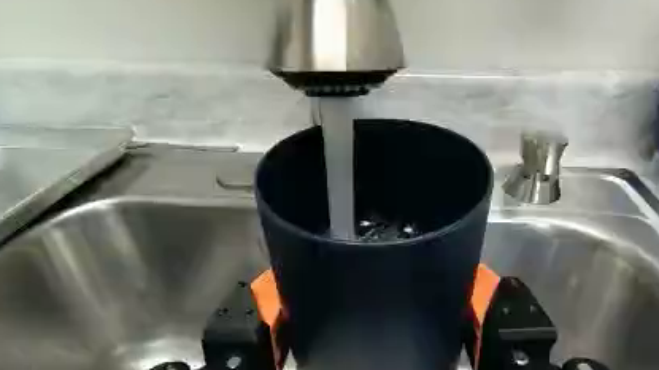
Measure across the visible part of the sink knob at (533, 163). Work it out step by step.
Physical span: about 6.6 cm
Edges: (529, 203), (538, 131)
Apparent span = sqrt((538 - 529)^2 + (203 - 131)^2) = 73 px
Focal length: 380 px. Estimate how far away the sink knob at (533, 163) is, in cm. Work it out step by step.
Distance = focal length * physical span / apparent span = 380 * 6.6 / 73 = 34.4 cm
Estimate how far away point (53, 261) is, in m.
0.34
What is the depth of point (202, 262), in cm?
39.5
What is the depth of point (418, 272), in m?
0.09
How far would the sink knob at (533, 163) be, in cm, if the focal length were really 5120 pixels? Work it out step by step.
Distance = focal length * physical span / apparent span = 5120 * 6.6 / 73 = 462.9 cm
